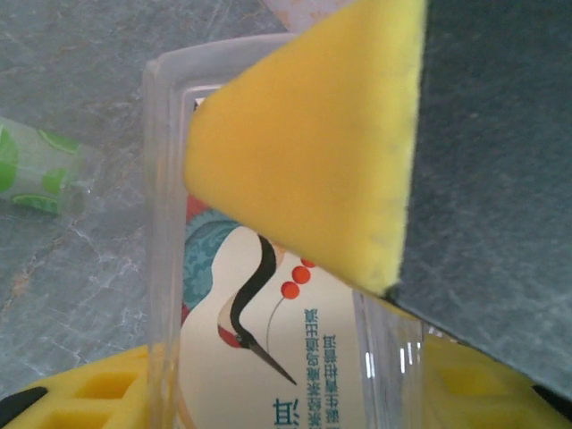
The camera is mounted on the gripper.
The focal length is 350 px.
Q1. The spot at pixel x=252, y=291 and the spot at pixel x=98, y=302: which of them is farther from the lens?
A1. the spot at pixel x=98, y=302

Q2. Camera distance of the spot at pixel x=394, y=276?
A2. 4.2 centimetres

Q3. What depth does the camera see the spot at pixel x=38, y=227 at?
A3. 30.7 centimetres

Q4. the camera and the spot at pixel x=89, y=203 more than 20 centimetres apart?
A4. yes

Q5. I need to know which of the spot at pixel x=146, y=218 and the spot at pixel x=442, y=298 is farther from the camera.
A5. the spot at pixel x=146, y=218

